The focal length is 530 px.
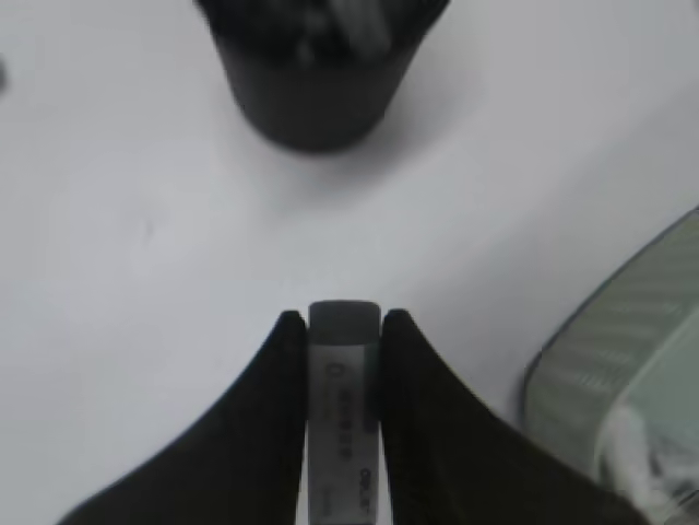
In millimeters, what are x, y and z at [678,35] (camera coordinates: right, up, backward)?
(144, 91, -238)

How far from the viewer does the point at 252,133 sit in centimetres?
22.7

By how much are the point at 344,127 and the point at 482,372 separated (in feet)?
0.402

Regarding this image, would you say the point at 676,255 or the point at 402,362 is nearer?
the point at 402,362

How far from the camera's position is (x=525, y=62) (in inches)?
9.20

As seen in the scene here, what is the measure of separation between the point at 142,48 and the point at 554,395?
214 millimetres

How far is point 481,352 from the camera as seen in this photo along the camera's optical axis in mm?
238

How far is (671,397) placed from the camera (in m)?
0.235

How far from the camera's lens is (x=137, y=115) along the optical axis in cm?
22.3

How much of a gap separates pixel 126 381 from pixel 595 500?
0.689ft

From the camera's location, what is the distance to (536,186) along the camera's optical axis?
0.237m

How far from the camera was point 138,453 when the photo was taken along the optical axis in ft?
0.747

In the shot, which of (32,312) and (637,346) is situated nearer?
(637,346)

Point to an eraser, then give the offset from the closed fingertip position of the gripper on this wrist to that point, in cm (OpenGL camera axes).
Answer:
(344, 406), offset (0.0, -0.8, 1.3)

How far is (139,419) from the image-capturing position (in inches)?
8.95

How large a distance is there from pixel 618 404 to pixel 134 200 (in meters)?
0.194

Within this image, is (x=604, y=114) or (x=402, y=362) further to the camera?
(x=604, y=114)

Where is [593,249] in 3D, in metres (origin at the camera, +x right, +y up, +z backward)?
(0.108, -0.003, -0.240)
